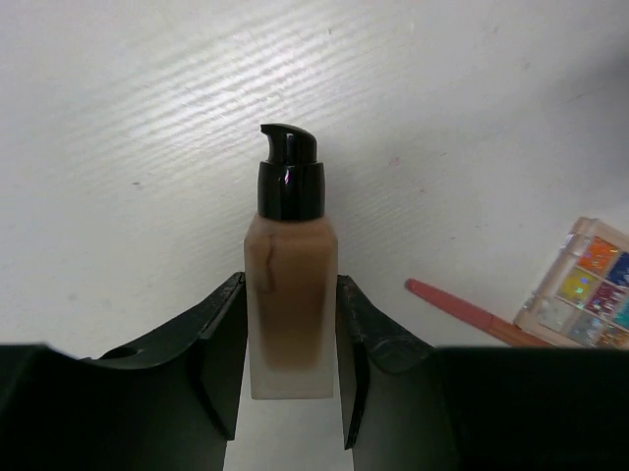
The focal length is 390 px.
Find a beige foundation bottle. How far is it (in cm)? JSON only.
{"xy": [291, 239], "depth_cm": 12.2}
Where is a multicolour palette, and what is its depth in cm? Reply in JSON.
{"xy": [577, 308], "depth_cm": 21.5}
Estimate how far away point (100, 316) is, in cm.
20.5
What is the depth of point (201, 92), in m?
0.180
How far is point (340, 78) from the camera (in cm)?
18.2
